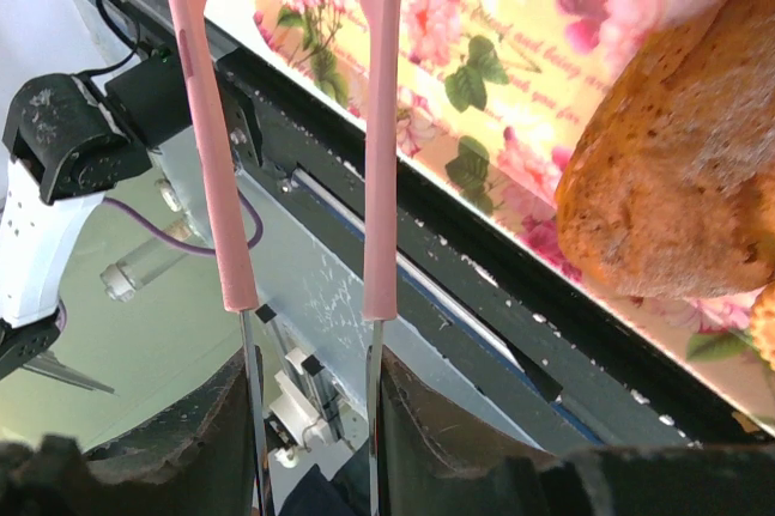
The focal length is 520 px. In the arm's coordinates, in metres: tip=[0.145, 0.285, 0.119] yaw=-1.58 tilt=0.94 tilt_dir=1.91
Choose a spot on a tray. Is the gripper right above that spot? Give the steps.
Tray: pixel (510, 62)
Going straight down, the gripper lands at: (563, 159)
Gap right in the picture: about -0.031 m
Gap up in the picture: about 0.020 m
Picture right, in the arm's axes = (cos(yaw), sin(yaw)) = (cos(-1.58), sin(-1.58)) = (-0.009, -1.000)
Picture up, in the arm's axes = (-sin(yaw), cos(yaw)) = (1.000, -0.009)
Move = gap right * picture right + gap up * picture up = -0.031 * (-0.009, -1.000) + 0.020 * (1.000, -0.009) = (0.020, 0.031) m
Target = tip + move = (0.145, 0.285) + (0.020, 0.031) = (0.165, 0.316) m
Length of the move = sqrt(0.020^2 + 0.031^2) = 0.037 m
Lined up (within 0.02 m)? 0.037 >= 0.02, so no
